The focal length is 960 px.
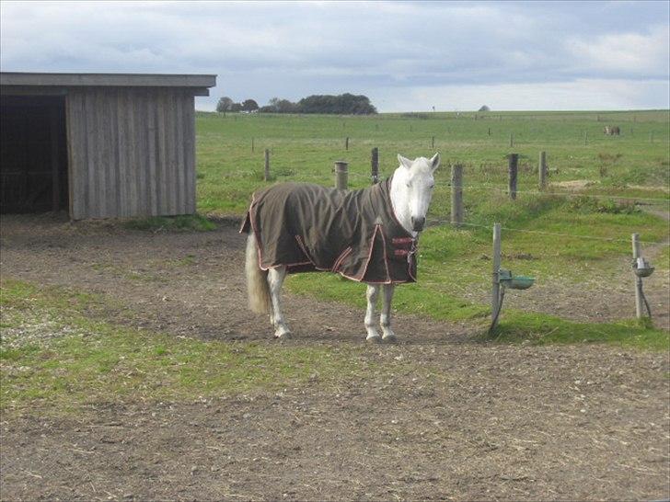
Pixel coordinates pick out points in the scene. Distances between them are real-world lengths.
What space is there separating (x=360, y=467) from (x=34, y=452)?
208cm

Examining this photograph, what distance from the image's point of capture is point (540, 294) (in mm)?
11180

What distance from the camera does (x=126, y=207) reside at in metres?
16.7

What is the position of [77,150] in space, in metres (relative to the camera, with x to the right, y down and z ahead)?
(-4.37, -1.71, 16.27)

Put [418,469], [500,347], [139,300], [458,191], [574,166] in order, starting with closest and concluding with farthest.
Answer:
[418,469] < [500,347] < [139,300] < [458,191] < [574,166]

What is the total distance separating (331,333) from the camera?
945cm

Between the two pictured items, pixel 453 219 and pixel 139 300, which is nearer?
pixel 139 300

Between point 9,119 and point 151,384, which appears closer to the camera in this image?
point 151,384

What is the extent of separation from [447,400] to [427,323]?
282cm

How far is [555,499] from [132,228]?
40.1ft

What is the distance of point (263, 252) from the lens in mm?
9359

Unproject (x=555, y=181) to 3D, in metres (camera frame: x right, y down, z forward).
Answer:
(5.71, -1.80, 24.78)

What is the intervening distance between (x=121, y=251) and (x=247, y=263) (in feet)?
17.5

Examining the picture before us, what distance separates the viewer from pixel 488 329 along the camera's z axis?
9242mm

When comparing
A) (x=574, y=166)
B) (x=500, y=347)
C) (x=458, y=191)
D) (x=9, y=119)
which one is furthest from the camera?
(x=574, y=166)

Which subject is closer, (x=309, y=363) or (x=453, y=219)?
(x=309, y=363)

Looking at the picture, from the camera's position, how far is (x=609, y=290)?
1141 cm

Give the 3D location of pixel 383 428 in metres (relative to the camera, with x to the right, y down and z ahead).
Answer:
(0.33, 1.21, 6.49)

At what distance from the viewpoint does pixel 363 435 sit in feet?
20.9

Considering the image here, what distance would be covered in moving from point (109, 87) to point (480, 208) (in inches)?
269

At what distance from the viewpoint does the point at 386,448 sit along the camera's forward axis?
20.1 ft

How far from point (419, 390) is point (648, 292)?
495 centimetres

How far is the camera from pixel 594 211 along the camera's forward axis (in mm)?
17188
